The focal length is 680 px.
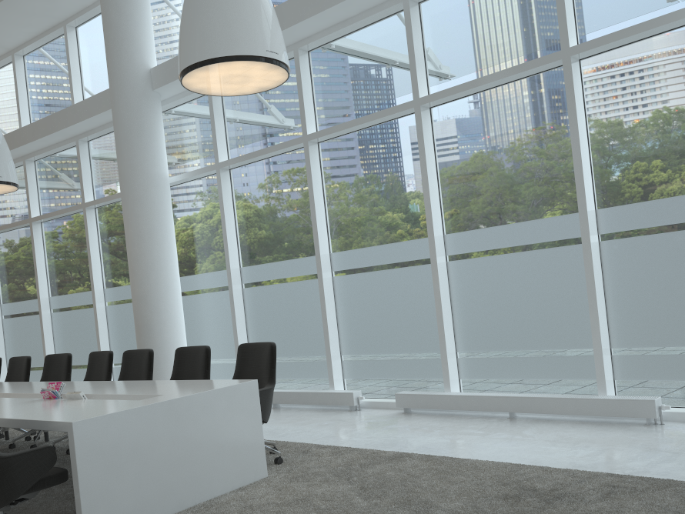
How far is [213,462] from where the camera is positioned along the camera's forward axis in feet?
15.1

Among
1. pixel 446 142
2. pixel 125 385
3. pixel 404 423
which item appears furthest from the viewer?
pixel 446 142

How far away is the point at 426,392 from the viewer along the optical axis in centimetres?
696

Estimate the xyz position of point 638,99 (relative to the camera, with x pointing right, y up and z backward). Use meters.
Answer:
(2.45, 1.30, -5.76)

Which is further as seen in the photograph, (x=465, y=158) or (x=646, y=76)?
(x=465, y=158)

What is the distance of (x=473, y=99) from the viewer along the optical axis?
22.3 feet

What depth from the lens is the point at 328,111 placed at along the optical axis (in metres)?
8.06

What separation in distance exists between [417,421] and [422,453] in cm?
130

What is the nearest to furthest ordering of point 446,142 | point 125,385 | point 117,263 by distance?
point 125,385, point 446,142, point 117,263

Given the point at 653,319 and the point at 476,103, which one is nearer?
the point at 653,319

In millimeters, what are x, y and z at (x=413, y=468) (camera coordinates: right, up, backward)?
(506, -1505, -4778)

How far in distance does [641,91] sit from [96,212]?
8.40 metres

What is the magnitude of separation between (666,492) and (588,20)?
4064 mm

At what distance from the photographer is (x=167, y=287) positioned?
905 cm

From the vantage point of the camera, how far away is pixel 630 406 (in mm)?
5474

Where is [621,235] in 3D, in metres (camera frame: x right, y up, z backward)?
(2.38, 0.19, -5.88)

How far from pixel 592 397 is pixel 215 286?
17.7 feet

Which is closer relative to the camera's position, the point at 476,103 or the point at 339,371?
the point at 476,103

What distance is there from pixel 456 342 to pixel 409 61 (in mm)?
2927

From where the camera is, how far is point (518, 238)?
6.52 metres

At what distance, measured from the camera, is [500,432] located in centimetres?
571

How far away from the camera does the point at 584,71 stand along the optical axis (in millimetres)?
6068

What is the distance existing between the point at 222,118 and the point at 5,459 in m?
6.30
